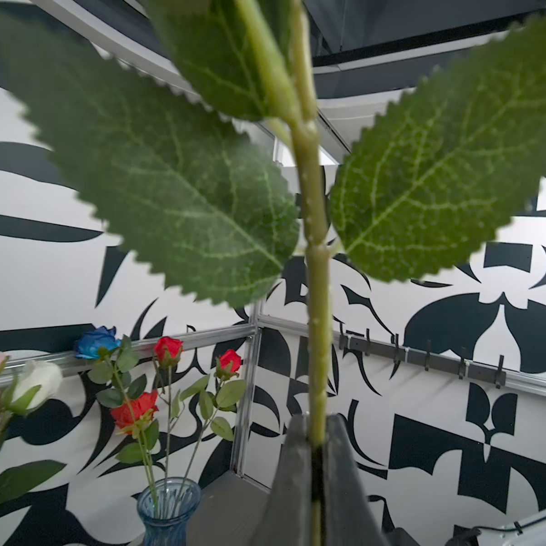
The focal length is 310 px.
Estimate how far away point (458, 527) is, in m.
0.722
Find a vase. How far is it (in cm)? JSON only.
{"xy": [163, 516], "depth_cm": 51.0}
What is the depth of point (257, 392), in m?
1.006
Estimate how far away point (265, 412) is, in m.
0.986
